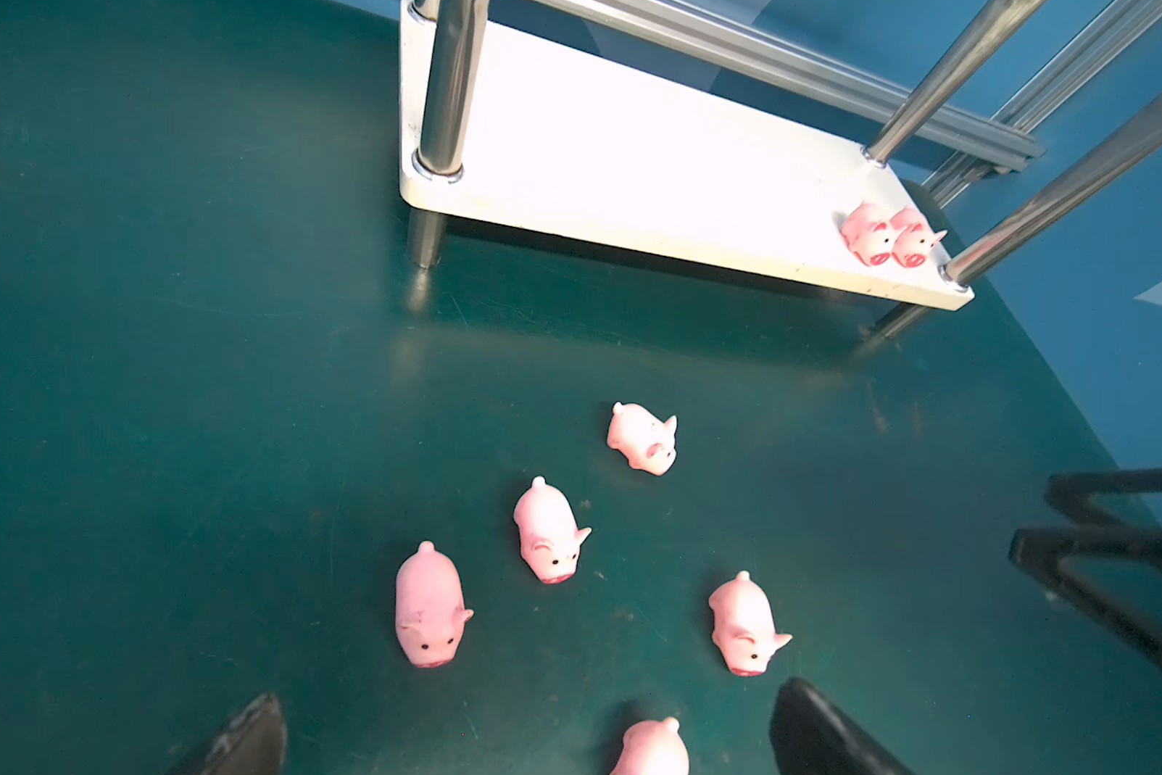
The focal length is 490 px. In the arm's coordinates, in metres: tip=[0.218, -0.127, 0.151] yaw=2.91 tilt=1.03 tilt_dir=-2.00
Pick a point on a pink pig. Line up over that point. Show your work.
Pink pig: at (430, 617)
Spot straight below the gripper: (413, 725)
Error right in the image ≈ -0.001 m
Error up in the image ≈ 0.038 m
Image right, in the arm's axes = (cos(yaw), sin(yaw)) = (cos(2.91), sin(2.91)) = (-0.973, 0.230)
Image up, in the arm's axes = (-sin(yaw), cos(yaw)) = (-0.230, -0.973)
Move = error right * image right + error up * image up = -0.001 * (-0.973, 0.230) + 0.038 * (-0.230, -0.973) = (-0.008, -0.037) m
Target = tip + move = (0.218, -0.127) + (-0.008, -0.037) = (0.210, -0.164) m
Distance to move = sqrt((-0.008)^2 + (-0.037)^2) = 0.038 m
Lined up already (within 0.02 m)? 0.038 >= 0.02, so no
